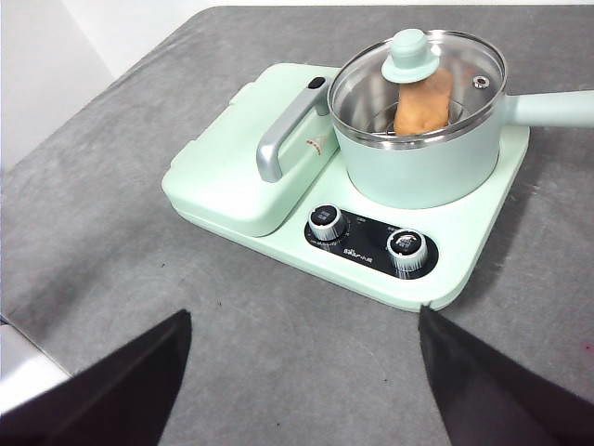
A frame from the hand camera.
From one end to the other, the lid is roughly 6.0 inches.
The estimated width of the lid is 4.0 inches.
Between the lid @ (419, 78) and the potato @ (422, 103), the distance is 1.0 inches.
